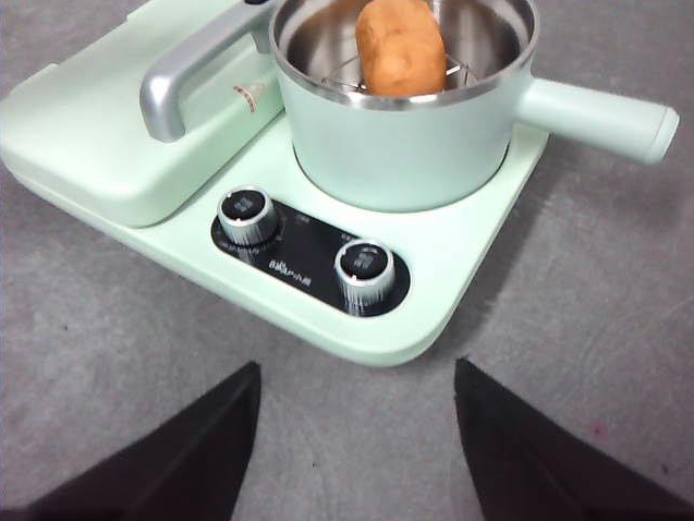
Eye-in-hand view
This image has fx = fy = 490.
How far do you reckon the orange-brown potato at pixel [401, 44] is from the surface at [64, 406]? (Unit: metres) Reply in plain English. The vector from the orange-brown potato at pixel [401, 44] to the surface at [64, 406] has a length of 0.304m.
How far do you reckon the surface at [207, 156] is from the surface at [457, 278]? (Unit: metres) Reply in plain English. The vector from the surface at [207, 156] to the surface at [457, 278] has a length of 0.182m.
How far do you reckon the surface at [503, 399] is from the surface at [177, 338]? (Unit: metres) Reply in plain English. The vector from the surface at [503, 399] to the surface at [177, 338] has a length of 0.283m.
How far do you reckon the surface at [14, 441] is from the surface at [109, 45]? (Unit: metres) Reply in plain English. The vector from the surface at [14, 441] to the surface at [109, 45] has a length of 0.303m.
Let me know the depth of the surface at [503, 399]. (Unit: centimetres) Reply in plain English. The surface at [503, 399] is at a depth of 9.8cm.
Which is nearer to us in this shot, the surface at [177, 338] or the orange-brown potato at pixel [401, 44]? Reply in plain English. Looking at the surface at [177, 338] and the orange-brown potato at pixel [401, 44], the camera sits closer to the orange-brown potato at pixel [401, 44].
